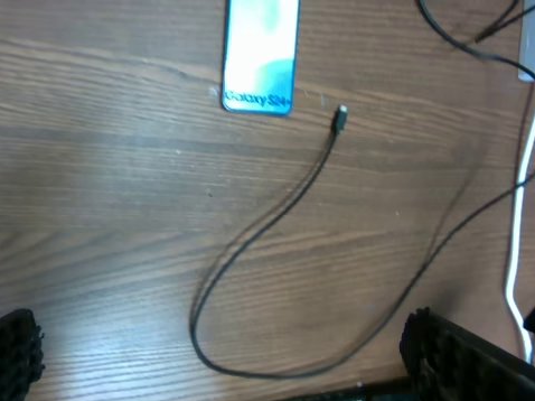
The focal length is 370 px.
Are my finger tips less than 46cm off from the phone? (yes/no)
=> Yes
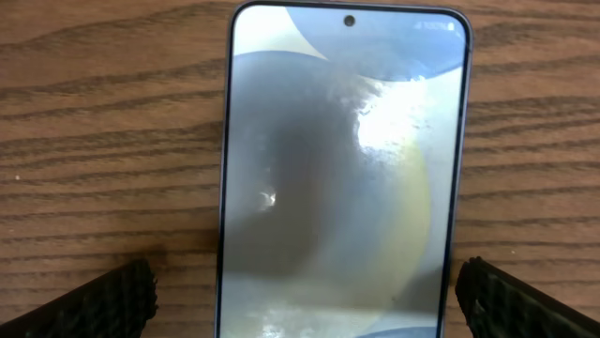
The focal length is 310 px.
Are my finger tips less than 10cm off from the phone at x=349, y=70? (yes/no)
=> Yes
